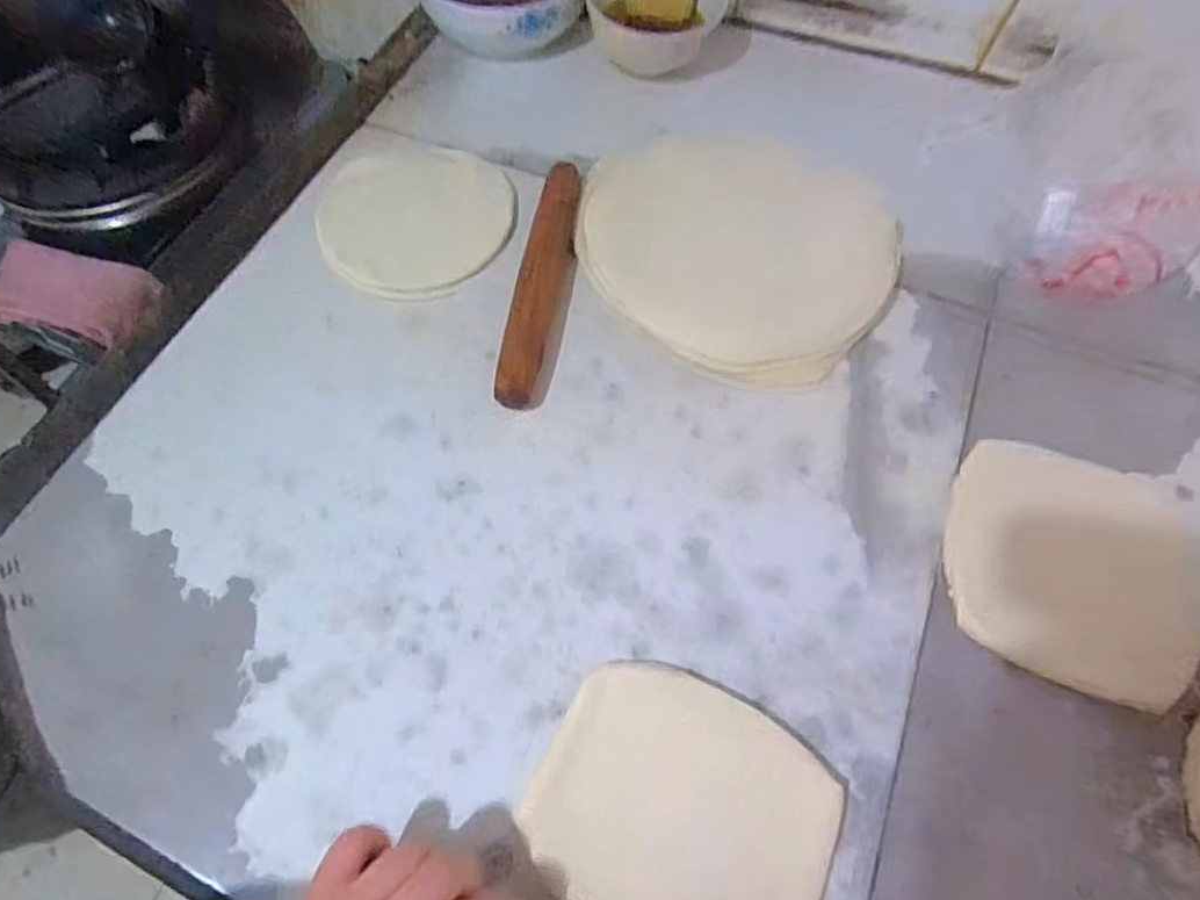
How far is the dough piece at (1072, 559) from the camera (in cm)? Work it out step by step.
Opposite edges: (979, 441), (1165, 710)
True size ≈ 21.7 cm
Size in the image = sqrt((1165 - 979)^2 + (710 - 441)^2) = 327 px
Focal length ≈ 690 px
Distance = focal length * true size / size in the image = 690 * 21.7 / 327 = 45.8 cm
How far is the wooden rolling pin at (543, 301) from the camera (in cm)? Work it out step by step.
Opposite edges: (572, 162), (515, 410)
True size ≈ 21.2 cm
Size in the image = sqrt((572 - 515)^2 + (410 - 162)^2) = 254 px
Distance = focal length * true size / size in the image = 690 * 21.2 / 254 = 57.6 cm
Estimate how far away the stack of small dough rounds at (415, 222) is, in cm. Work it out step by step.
Opposite edges: (313, 222), (515, 222)
True size ≈ 18.0 cm
Size in the image = 515 - 313 = 202 px
Distance = focal length * true size / size in the image = 690 * 18.0 / 202 = 61.5 cm
